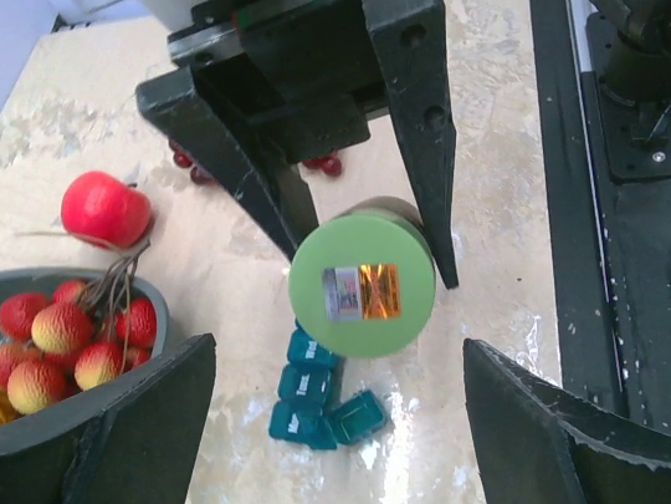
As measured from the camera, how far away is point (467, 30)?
20.76 inches

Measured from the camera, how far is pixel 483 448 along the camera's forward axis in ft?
0.394

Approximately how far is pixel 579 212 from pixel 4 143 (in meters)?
0.707

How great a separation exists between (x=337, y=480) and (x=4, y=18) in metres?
0.781

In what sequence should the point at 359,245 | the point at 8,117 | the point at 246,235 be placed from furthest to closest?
1. the point at 8,117
2. the point at 246,235
3. the point at 359,245

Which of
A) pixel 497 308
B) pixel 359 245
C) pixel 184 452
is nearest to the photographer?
pixel 184 452

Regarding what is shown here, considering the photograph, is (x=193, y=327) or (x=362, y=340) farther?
(x=193, y=327)

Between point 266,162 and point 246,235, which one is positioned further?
point 246,235

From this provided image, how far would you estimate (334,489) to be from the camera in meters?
0.348

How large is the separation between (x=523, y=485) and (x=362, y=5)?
13.5cm

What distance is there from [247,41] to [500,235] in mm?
307

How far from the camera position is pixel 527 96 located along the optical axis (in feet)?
1.522

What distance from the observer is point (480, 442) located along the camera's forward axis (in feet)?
0.404

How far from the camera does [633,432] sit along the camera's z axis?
0.077m

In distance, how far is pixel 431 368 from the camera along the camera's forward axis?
14.53 inches

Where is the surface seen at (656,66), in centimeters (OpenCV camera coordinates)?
(25.2, -14.5, 36.7)

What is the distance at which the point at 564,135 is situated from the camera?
0.433 meters

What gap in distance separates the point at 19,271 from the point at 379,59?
1.424ft

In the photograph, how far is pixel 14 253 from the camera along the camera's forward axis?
564 mm

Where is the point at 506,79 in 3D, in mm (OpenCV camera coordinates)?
(171, -173, 481)

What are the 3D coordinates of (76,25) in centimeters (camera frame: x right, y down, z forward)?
(-41.5, -36.3, 81.3)

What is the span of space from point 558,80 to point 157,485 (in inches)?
19.33

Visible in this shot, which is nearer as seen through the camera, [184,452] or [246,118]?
[184,452]
